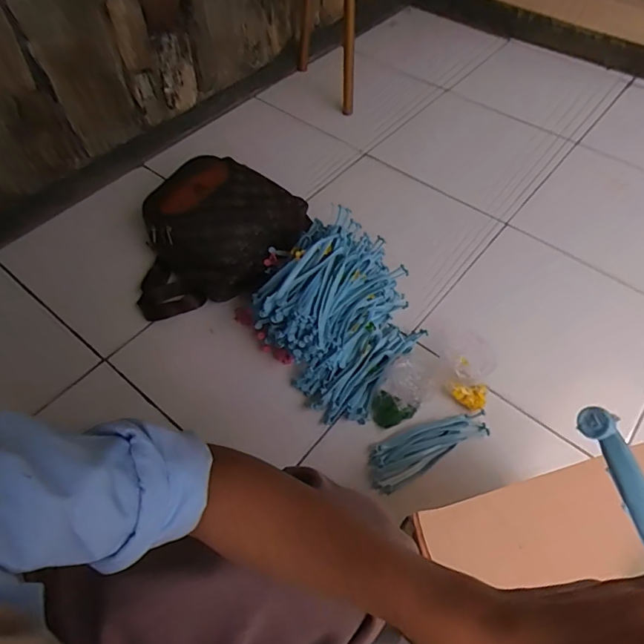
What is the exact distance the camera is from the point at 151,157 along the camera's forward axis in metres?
1.10

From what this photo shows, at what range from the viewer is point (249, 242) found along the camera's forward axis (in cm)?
83.7

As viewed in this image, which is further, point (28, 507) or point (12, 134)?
point (12, 134)

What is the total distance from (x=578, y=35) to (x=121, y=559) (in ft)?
5.52

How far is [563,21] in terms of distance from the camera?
1.36 m

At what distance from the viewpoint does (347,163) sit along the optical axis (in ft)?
3.65

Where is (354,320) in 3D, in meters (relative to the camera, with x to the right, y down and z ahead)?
(0.055, -0.003, 0.806)

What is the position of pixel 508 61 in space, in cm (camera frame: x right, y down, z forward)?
(54.2, -75.8, 138.6)

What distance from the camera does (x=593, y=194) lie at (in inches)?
44.12

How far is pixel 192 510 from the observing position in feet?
0.96

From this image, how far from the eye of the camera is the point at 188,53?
1045 millimetres

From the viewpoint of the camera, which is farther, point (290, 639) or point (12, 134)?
point (12, 134)

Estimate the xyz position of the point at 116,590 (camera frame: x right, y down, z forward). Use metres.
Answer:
(-0.152, 0.200, 0.355)

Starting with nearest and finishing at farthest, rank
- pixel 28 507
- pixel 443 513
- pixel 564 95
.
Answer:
1. pixel 28 507
2. pixel 443 513
3. pixel 564 95

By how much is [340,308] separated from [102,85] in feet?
2.20

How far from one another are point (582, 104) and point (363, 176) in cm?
65.6

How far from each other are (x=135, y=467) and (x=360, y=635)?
196mm

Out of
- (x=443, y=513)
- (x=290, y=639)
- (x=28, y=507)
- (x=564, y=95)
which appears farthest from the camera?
(x=564, y=95)

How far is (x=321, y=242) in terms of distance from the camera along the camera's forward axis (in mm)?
766

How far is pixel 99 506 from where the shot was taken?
0.842 feet

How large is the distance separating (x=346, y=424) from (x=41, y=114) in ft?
2.62

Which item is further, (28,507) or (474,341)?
(474,341)

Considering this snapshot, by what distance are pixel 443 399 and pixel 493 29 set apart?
125.9 cm
